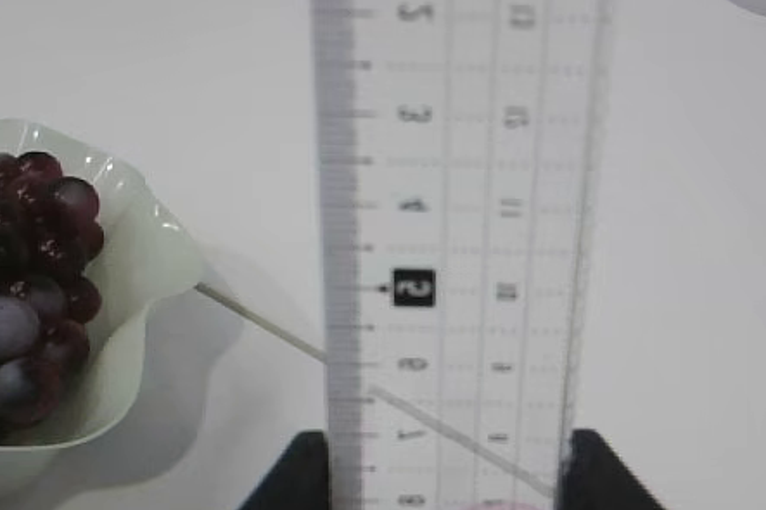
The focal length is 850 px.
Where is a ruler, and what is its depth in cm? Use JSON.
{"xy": [459, 28], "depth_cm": 9.1}
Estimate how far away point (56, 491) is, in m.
0.281
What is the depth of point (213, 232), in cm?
40.9
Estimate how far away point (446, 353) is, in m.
0.105
